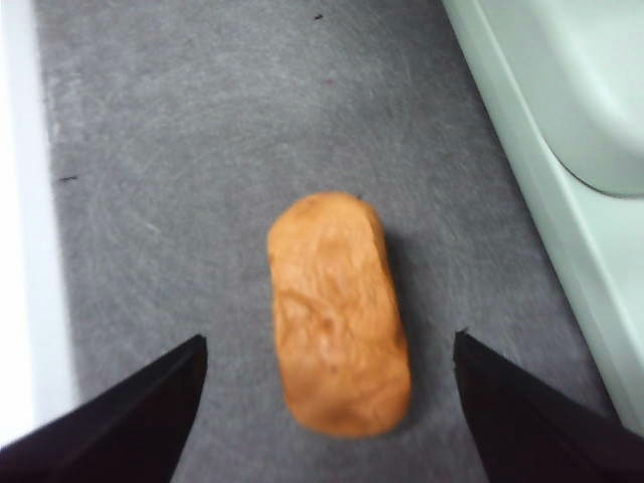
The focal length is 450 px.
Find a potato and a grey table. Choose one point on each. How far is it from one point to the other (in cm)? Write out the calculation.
Potato: pixel (337, 313), depth ≈ 16.6 cm
Grey table: pixel (182, 151), depth ≈ 23.2 cm
Difference in the image plane ≈ 10.6 cm
Depth difference = 23.2 - 16.6 = 6.6 cm
Straight-line distance = √(difference in the image plane² + depth difference²) = √(10.6² + 6.6²) = 12.5 cm
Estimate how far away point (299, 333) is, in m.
0.167
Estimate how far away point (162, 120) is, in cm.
23.8
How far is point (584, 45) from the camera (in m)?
0.150
